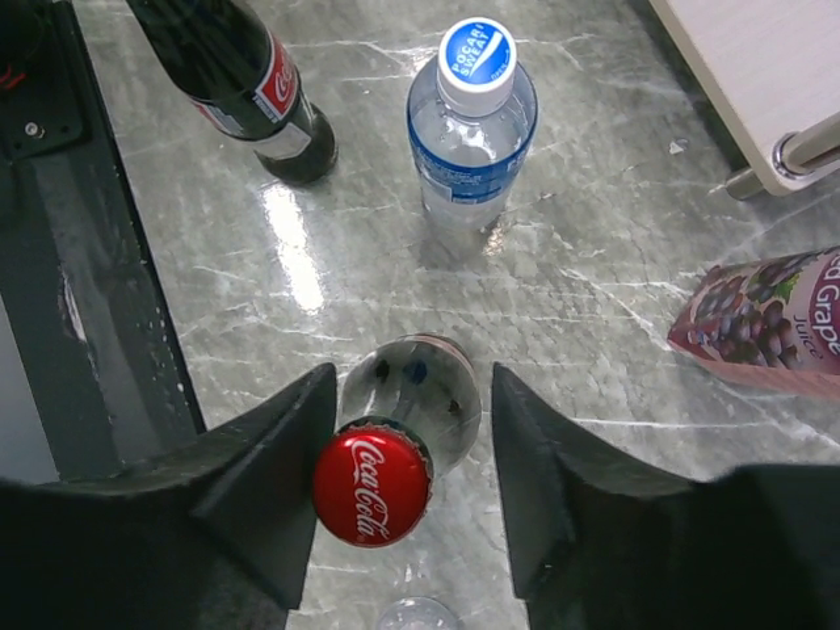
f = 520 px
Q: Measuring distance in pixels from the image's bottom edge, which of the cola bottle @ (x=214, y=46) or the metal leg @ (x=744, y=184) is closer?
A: the metal leg
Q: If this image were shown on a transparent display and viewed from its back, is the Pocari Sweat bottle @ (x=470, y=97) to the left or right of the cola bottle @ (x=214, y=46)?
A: left
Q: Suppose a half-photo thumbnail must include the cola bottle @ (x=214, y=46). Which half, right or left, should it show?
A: left
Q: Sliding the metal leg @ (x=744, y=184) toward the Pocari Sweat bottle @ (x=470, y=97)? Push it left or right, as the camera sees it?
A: left
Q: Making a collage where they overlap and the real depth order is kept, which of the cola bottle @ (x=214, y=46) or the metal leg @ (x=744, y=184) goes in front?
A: the cola bottle
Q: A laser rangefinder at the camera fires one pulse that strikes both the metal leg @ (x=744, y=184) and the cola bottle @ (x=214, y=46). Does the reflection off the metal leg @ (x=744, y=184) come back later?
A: yes
